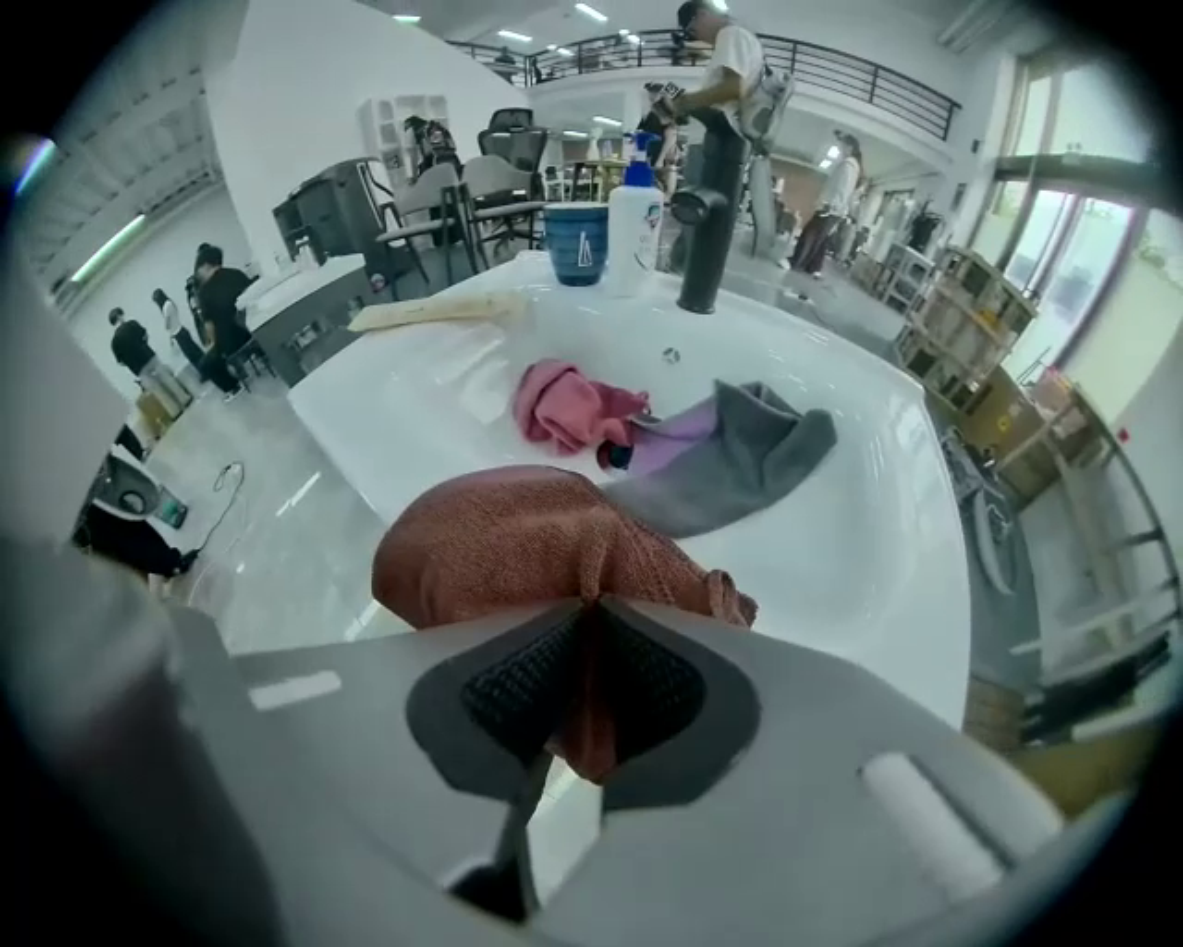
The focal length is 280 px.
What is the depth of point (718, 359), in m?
0.263
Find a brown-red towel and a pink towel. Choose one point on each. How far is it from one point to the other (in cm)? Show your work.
Brown-red towel: pixel (564, 553), depth ~ 10.1 cm
Pink towel: pixel (564, 409), depth ~ 26.4 cm
Difference in the image plane ~ 8.5 cm
Depth difference = 26.4 - 10.1 = 16.3 cm
Straight-line distance = sqrt(difference in the image plane**2 + depth difference**2) = sqrt(8.5**2 + 16.3**2) = 18.4 cm
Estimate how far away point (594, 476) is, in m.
0.280
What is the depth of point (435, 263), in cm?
198.7
